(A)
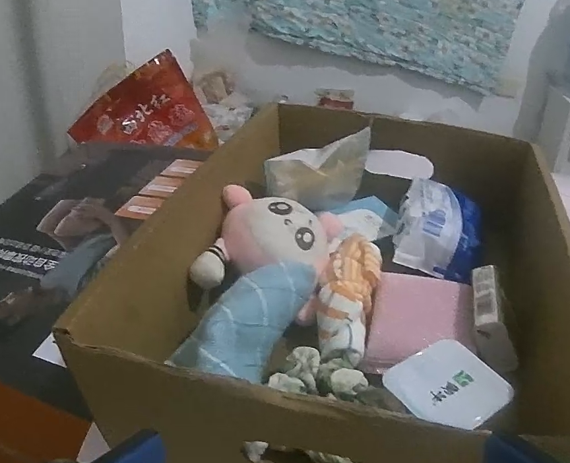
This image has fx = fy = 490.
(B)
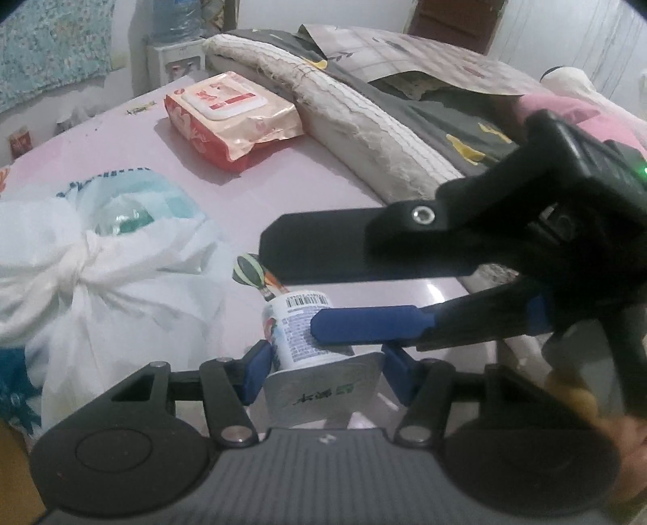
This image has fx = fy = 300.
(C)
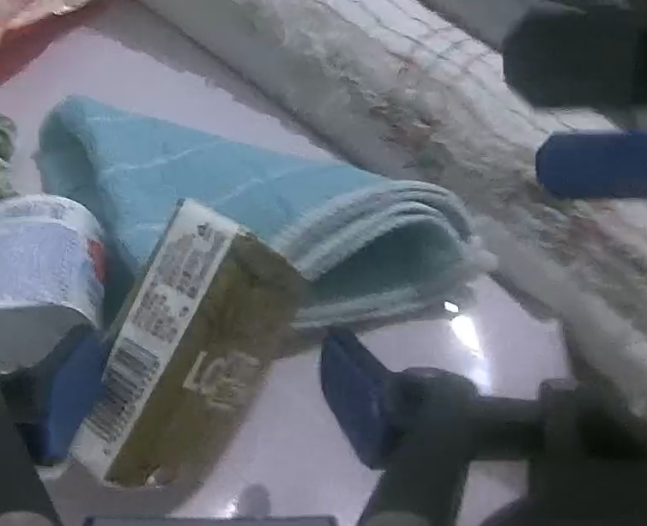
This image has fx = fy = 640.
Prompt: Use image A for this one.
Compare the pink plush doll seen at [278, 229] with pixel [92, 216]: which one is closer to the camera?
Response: pink plush doll seen at [278, 229]

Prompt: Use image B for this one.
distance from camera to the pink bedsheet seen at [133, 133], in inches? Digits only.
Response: 12.9

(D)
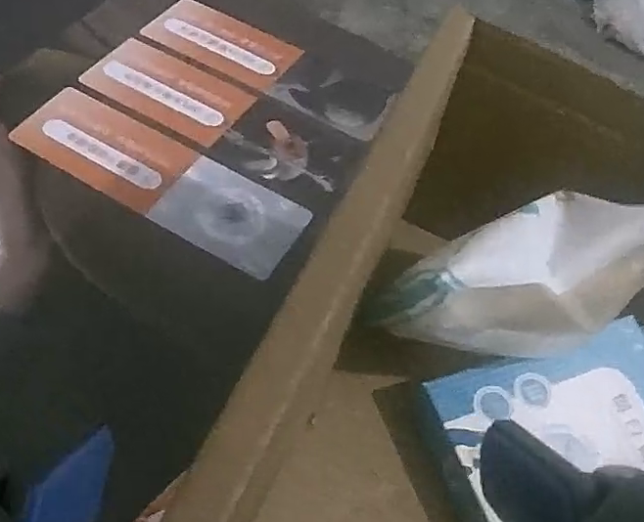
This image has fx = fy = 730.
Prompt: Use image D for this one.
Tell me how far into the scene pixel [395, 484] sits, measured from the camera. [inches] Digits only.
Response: 10.2

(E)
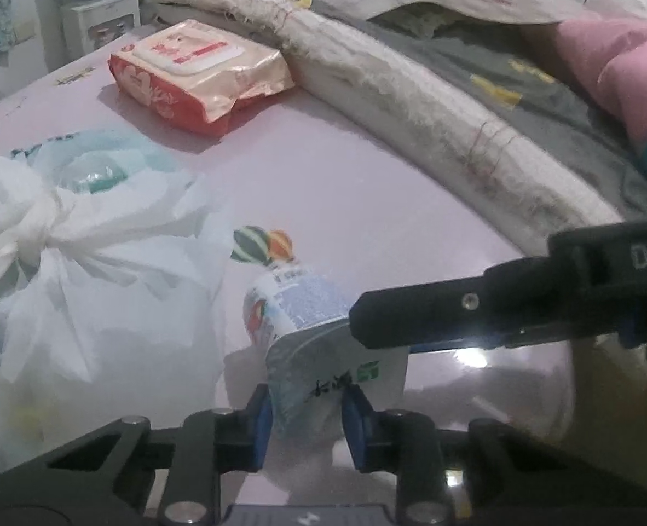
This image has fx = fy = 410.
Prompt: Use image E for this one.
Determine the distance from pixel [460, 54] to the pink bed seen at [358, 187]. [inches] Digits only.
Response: 11.2

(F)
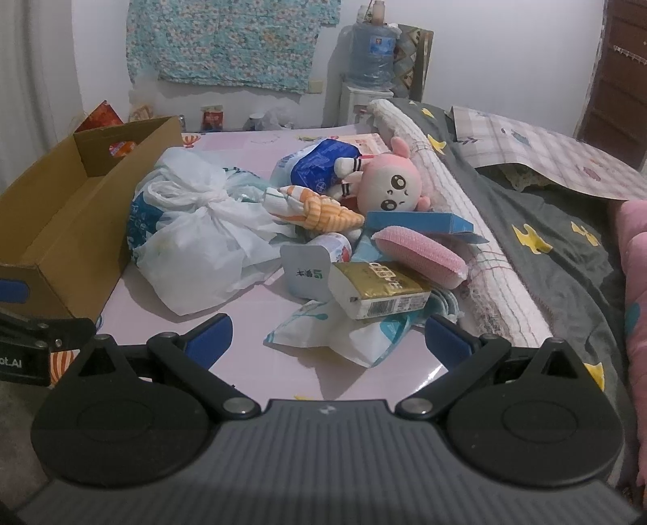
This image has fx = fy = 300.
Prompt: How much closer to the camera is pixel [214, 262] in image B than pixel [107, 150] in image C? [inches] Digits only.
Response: 1.1

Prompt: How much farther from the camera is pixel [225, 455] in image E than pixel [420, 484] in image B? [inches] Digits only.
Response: 1.8

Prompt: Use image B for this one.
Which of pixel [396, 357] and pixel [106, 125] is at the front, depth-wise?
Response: pixel [396, 357]

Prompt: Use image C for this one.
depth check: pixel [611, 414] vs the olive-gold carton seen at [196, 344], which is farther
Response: olive-gold carton seen at [196, 344]

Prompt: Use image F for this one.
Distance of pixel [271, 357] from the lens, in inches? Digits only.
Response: 10.9

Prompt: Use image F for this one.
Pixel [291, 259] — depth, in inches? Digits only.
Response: 12.8

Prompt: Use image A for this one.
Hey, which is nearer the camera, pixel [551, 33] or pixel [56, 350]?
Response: pixel [56, 350]

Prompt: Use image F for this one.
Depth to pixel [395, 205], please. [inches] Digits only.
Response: 15.9

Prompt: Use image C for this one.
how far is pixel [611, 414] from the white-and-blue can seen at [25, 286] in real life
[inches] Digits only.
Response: 5.9

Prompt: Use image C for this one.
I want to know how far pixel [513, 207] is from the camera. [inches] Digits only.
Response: 10.2

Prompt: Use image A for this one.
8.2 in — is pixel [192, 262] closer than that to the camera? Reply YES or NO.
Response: NO.

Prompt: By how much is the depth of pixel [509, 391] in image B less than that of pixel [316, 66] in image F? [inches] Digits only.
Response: 58.2

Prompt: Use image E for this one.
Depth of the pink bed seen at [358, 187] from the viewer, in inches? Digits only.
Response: 11.9

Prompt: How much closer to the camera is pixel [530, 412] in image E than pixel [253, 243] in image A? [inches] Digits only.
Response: 7.4

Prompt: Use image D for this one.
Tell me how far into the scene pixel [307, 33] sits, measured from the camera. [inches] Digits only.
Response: 19.7

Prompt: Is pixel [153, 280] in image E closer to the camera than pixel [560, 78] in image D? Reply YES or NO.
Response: YES.

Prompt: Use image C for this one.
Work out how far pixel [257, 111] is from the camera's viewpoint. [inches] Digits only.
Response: 11.7

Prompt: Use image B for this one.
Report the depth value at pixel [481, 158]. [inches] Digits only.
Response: 14.1

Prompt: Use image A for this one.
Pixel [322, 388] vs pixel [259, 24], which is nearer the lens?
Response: pixel [322, 388]

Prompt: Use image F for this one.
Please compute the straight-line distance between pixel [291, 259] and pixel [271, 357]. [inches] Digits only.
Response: 4.2

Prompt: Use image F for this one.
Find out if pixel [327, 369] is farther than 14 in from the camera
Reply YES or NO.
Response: NO.

